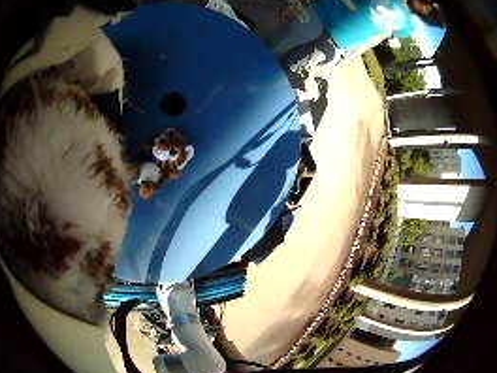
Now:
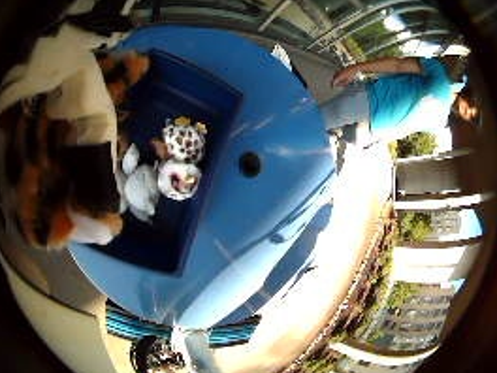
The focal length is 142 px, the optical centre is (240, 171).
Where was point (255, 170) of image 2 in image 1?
[181, 106]
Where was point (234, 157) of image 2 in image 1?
[156, 99]
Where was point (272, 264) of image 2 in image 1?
[230, 200]
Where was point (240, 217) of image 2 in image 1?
hidden
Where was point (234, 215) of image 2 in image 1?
hidden
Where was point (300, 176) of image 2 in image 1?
[244, 104]
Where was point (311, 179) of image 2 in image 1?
[261, 106]
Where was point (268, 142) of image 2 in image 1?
[194, 77]
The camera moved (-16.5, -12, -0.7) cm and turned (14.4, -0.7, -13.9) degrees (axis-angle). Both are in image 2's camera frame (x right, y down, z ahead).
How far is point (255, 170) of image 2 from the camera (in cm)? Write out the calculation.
In image 1: (181, 106)
Lens distortion: too large to triangulate
Depth by eye: about 40.6 cm
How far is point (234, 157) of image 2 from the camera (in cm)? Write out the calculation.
In image 1: (156, 99)
Lens distortion: too large to triangulate
Depth by eye: about 38.2 cm
